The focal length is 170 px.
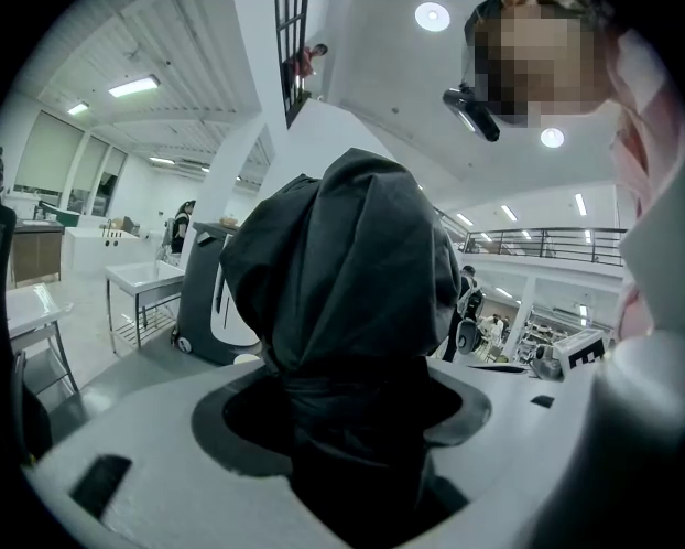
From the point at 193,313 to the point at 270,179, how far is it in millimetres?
2099

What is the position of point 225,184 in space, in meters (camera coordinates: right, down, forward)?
(-1.135, -0.872, 1.302)

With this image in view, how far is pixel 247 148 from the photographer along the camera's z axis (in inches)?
52.99

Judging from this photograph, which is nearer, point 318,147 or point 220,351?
point 220,351

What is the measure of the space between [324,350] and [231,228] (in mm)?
1237

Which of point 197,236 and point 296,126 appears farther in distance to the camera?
point 296,126

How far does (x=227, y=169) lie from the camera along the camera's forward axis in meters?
1.26

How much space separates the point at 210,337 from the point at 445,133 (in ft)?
21.55

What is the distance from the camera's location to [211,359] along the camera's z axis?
1.01 metres

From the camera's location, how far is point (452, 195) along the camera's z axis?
5759 millimetres

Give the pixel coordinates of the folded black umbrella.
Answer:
(344, 271)

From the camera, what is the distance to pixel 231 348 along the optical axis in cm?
103.4

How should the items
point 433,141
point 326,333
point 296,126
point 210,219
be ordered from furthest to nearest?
point 433,141
point 296,126
point 210,219
point 326,333

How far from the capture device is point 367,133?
2331 millimetres

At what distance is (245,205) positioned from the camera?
12.916 ft

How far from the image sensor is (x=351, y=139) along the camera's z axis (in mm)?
2294

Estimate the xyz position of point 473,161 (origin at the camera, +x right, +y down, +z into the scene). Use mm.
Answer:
(4176, -3639, 3892)

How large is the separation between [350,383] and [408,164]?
7.08 meters
